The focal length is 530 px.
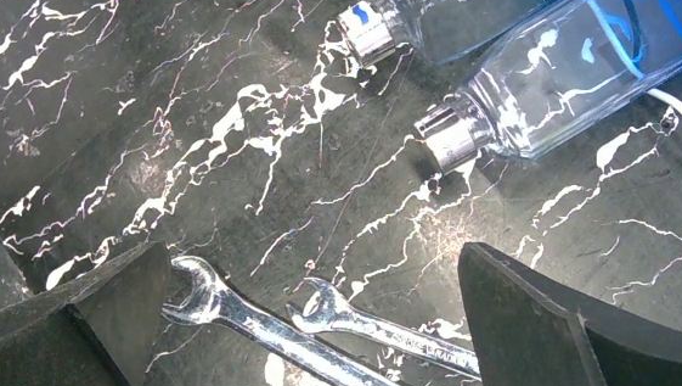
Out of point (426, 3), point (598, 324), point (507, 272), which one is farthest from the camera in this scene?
point (426, 3)

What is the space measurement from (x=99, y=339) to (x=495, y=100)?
208 mm

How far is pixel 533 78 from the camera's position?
25.2 cm

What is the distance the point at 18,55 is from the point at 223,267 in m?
0.253

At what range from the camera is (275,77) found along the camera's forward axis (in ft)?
1.184

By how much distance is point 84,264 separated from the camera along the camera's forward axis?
35.4 cm

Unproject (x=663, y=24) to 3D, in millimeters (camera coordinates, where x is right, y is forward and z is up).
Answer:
(151, 251, 79)

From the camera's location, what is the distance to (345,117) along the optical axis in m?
0.345

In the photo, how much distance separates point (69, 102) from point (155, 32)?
8.4 cm

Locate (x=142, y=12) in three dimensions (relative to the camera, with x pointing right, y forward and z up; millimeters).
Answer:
(-153, 395, 138)

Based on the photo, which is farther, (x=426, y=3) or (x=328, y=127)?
(x=328, y=127)

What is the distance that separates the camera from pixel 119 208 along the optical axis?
35.9cm

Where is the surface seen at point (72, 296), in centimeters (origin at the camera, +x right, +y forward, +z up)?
(-5.1, 9.7, -1.9)

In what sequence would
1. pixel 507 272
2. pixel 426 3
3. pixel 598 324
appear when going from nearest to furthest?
1. pixel 598 324
2. pixel 507 272
3. pixel 426 3

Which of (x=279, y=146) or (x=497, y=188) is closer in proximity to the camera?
(x=497, y=188)

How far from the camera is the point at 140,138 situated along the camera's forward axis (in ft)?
1.212

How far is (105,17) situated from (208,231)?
198mm

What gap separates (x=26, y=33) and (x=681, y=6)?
44.8 centimetres

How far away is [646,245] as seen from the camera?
0.295 m

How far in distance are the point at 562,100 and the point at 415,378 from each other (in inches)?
6.60

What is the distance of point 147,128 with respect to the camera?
37.0 cm

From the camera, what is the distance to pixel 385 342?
0.306 m
